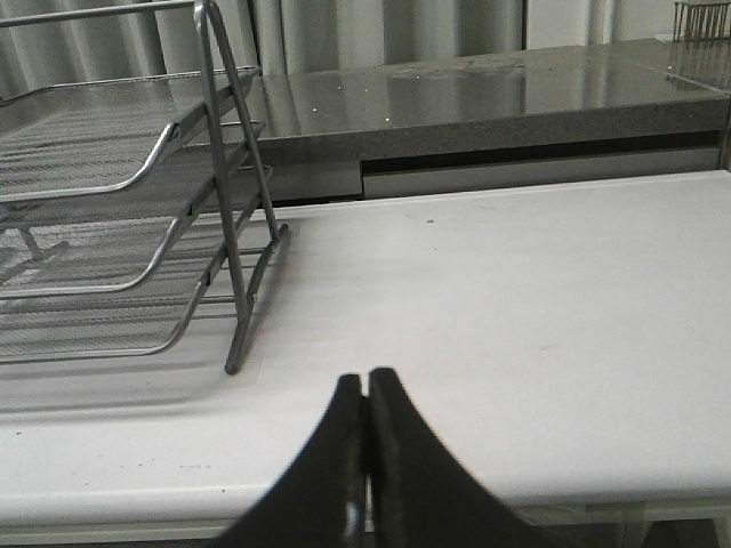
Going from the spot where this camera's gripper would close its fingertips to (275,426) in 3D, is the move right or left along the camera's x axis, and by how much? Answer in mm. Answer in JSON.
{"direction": "left", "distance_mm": 62}

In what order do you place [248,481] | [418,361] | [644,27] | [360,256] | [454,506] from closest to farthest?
[454,506] < [248,481] < [418,361] < [360,256] < [644,27]

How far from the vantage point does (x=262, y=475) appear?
35.1 cm

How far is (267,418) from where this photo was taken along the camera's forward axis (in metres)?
0.396

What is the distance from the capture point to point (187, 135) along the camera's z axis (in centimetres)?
41.4

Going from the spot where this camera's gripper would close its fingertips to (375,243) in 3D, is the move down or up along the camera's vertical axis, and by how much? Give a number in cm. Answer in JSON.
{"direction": "up", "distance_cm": 5.1}

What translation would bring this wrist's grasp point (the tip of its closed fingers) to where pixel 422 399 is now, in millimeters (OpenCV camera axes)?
(40, 66, 282)

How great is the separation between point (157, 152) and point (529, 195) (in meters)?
0.488

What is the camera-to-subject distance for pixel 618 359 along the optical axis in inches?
16.36

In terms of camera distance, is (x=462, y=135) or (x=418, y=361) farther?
(x=462, y=135)

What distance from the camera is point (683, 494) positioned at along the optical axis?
0.321m

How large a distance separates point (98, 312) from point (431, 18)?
1004 millimetres

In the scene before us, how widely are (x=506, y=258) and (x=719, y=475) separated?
0.289 m

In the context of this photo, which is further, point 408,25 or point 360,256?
point 408,25

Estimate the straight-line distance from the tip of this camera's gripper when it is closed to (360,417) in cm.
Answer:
2.6

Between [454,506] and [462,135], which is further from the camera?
[462,135]

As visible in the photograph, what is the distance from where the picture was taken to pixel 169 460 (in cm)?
36.9

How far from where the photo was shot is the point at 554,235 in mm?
612

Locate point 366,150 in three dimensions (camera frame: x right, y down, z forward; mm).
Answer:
(5, -145, 735)

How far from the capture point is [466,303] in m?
0.506

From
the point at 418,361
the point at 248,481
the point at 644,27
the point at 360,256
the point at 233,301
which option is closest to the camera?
the point at 248,481

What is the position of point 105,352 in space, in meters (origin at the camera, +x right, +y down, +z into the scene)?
(-0.184, 0.065, 0.406)

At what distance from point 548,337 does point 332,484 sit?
1.329 feet

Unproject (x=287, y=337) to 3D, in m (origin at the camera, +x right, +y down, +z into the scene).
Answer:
(-0.064, 0.066, 0.485)

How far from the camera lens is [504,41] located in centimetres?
123.3

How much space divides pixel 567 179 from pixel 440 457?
0.732 metres

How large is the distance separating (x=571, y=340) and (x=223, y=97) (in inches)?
13.95
